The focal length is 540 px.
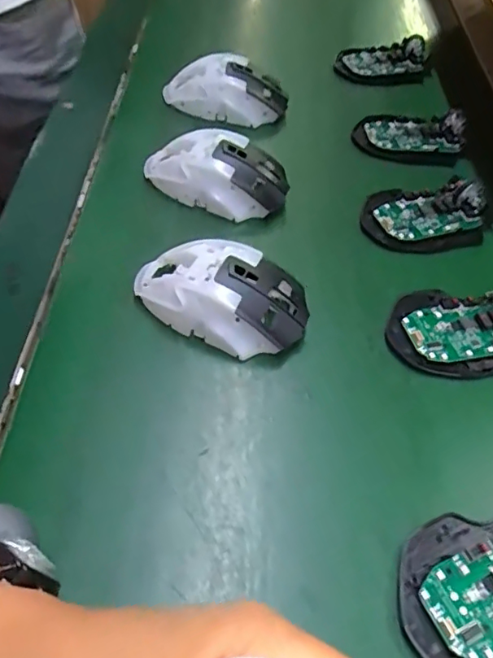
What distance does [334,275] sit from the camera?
39.4 cm

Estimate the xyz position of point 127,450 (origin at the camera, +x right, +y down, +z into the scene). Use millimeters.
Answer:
(-69, 70, 309)

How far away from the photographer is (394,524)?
281 millimetres

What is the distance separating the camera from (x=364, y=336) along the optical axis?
36.1cm

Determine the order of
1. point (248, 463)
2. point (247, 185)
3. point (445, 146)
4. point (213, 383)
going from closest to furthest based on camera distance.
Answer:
point (248, 463) < point (213, 383) < point (247, 185) < point (445, 146)

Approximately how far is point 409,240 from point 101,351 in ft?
0.807

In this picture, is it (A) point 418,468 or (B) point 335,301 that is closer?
(A) point 418,468

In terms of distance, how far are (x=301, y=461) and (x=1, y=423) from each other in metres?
0.167

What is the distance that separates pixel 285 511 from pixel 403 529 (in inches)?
2.48

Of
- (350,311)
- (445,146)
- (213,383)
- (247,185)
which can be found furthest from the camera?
(445,146)

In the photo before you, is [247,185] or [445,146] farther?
[445,146]

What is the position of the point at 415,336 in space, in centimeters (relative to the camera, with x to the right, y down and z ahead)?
(11.1, 0.5, 35.6)

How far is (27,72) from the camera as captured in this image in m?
0.565

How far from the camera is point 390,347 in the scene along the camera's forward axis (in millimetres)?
355

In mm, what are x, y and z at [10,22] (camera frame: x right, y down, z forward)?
(-216, -281, 500)

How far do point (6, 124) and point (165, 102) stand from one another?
0.205 metres

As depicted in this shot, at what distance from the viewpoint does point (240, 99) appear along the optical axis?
1.595ft

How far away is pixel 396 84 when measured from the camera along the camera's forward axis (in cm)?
57.5

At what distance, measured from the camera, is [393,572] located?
26.5 cm

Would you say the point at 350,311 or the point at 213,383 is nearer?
the point at 213,383

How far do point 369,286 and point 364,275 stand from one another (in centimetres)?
1.2

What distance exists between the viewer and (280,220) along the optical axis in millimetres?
420

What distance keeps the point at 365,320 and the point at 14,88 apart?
0.454 m
